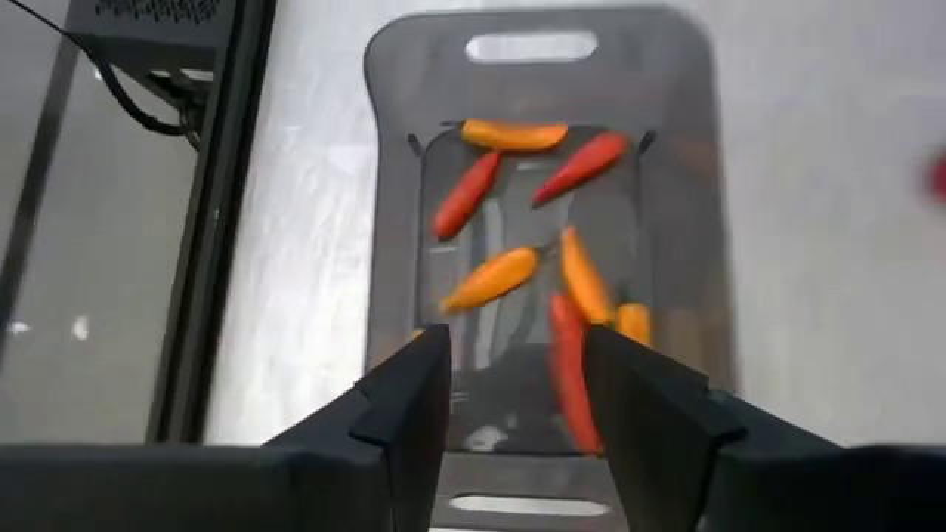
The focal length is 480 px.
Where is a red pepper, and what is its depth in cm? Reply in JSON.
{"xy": [606, 147], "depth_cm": 25.5}
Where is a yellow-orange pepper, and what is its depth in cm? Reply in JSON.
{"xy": [497, 135], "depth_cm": 25.5}
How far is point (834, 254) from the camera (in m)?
0.239
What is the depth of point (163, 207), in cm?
38.0
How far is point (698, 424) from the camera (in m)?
0.063
